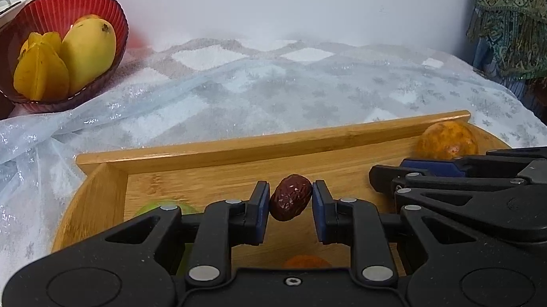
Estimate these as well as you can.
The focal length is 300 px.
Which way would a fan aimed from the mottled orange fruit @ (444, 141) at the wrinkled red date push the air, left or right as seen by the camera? left
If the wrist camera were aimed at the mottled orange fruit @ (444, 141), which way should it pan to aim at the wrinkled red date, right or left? left
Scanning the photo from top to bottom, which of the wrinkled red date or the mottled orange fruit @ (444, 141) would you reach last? the wrinkled red date
